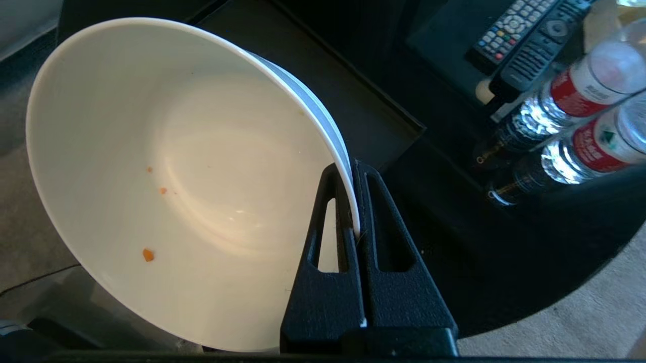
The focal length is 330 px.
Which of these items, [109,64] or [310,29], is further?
[310,29]

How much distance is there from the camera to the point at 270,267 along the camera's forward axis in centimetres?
16.6

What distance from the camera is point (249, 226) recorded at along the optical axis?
170 millimetres

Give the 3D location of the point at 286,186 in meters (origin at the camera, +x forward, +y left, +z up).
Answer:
(0.160, 0.019, -0.001)

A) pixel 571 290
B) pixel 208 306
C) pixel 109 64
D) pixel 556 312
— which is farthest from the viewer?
pixel 556 312

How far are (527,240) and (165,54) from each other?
0.445 m

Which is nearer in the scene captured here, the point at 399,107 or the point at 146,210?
the point at 146,210

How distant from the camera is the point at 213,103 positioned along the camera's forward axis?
147 millimetres

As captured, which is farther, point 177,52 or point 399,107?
point 399,107

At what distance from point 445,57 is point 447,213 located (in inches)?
9.31

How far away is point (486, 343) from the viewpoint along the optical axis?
30.89 inches

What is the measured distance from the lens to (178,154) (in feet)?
0.523

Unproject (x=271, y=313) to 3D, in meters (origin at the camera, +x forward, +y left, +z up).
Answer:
(0.151, 0.024, -0.060)

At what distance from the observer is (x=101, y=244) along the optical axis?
13.8 centimetres

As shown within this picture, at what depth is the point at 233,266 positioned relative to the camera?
0.166 metres

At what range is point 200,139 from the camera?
0.514 ft

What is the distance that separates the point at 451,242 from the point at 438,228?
0.023 meters

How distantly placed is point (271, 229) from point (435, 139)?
0.339m

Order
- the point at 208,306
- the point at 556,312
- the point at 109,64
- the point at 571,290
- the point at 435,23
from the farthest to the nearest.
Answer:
1. the point at 556,312
2. the point at 435,23
3. the point at 571,290
4. the point at 208,306
5. the point at 109,64

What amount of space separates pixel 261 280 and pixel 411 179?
30.7 cm

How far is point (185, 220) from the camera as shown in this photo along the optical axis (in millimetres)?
167

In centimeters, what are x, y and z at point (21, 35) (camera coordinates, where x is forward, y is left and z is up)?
(84.3, 79.1, 39.1)

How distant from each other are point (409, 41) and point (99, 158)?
1.512 feet
